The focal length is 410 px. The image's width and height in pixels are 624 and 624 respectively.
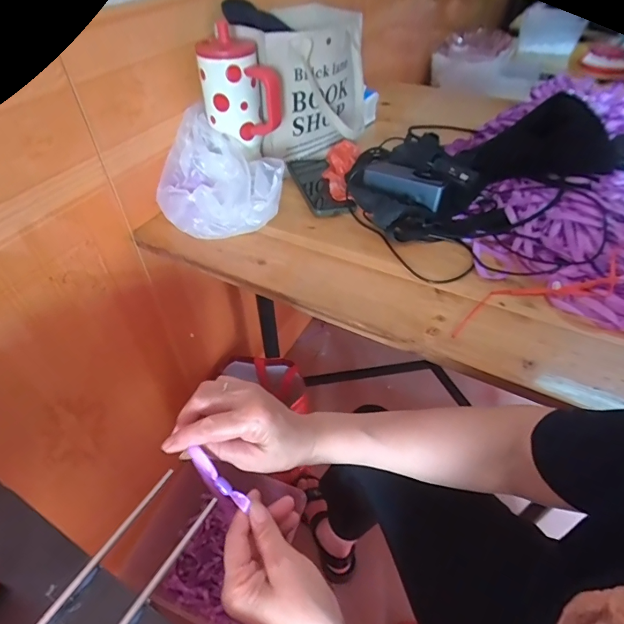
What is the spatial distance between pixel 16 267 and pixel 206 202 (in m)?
0.253

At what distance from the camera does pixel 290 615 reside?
287 millimetres

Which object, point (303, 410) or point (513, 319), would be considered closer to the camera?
point (513, 319)

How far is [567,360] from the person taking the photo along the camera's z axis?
456mm

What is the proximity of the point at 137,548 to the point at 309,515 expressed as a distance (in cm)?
38.1

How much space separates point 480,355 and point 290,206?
40.9 cm

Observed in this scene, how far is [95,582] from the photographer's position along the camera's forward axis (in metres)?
0.300

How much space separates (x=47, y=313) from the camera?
1.871 ft

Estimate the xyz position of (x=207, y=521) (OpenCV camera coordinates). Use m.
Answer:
(-0.256, 0.514, 1.016)

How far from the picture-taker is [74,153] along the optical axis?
1.738 ft

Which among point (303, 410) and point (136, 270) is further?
point (303, 410)

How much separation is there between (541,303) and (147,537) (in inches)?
35.21

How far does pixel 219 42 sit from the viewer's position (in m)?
0.597

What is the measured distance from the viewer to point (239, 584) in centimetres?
30.3

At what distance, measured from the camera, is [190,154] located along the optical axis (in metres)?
0.646

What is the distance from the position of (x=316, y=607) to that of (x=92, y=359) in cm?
52.9

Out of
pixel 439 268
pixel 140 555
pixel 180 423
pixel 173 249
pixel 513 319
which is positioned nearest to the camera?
pixel 180 423

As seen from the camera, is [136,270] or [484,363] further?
[136,270]

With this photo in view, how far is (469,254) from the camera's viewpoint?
590 millimetres

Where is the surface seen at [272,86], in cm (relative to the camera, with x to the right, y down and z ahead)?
(-5.7, -32.5, 59.6)

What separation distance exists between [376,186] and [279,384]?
602 millimetres

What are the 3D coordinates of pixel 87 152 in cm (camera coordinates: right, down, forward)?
(-29.7, -21.1, 54.8)

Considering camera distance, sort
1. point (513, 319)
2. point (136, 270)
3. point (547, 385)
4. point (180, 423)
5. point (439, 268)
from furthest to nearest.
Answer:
point (136, 270) > point (439, 268) > point (513, 319) > point (547, 385) > point (180, 423)
